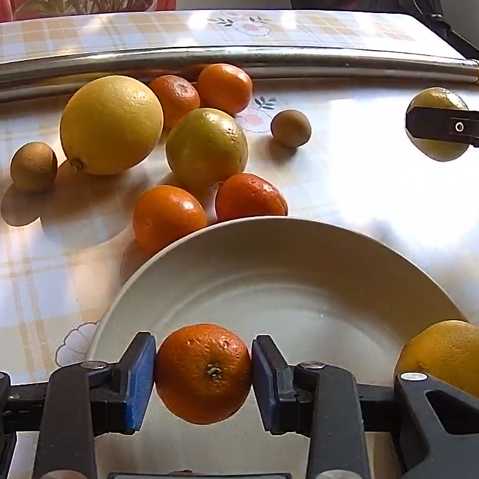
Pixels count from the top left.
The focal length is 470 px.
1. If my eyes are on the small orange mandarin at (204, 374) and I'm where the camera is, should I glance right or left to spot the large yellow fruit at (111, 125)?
left
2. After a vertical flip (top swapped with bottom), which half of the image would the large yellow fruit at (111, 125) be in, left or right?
left
